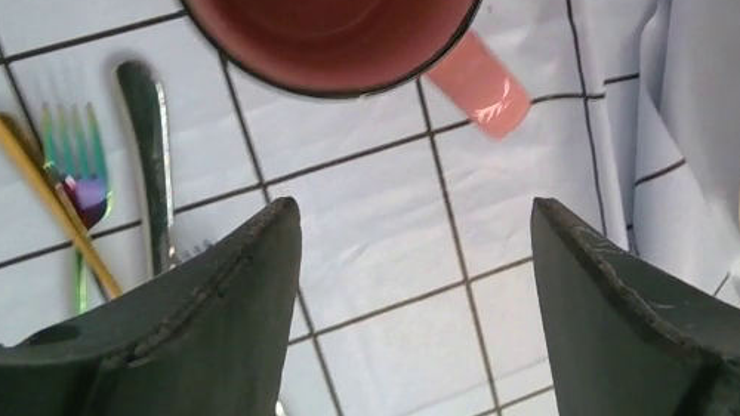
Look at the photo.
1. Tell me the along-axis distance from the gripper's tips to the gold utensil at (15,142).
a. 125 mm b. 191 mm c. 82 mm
c.
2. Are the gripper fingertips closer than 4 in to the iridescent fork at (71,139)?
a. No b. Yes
a.
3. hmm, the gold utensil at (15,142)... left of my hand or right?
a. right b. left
b.
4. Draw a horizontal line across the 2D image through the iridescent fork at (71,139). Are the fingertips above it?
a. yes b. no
b.
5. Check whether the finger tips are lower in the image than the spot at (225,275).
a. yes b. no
b.
